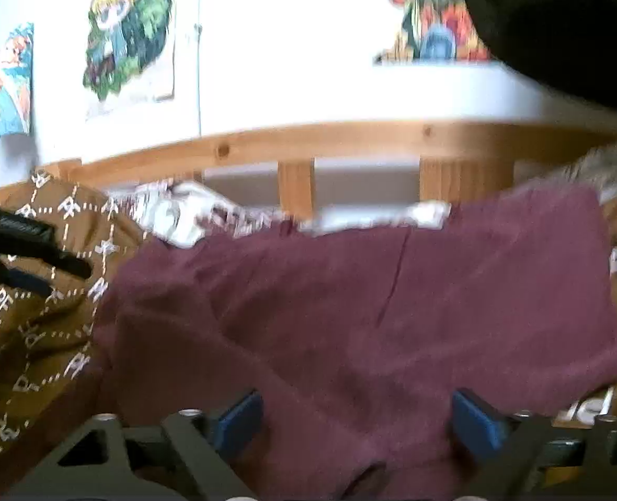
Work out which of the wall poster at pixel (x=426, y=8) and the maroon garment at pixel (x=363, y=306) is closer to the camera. The maroon garment is nearer the lens.
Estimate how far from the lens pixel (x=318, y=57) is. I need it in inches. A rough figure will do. Maybe 21 inches.
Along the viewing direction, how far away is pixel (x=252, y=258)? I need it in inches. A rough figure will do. Close to 14 inches.
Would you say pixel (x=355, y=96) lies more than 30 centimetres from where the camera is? yes
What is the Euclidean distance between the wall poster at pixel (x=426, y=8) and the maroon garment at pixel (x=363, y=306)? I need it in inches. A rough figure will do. That's roughly 18 inches.
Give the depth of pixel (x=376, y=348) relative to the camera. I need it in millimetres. 238 millimetres.
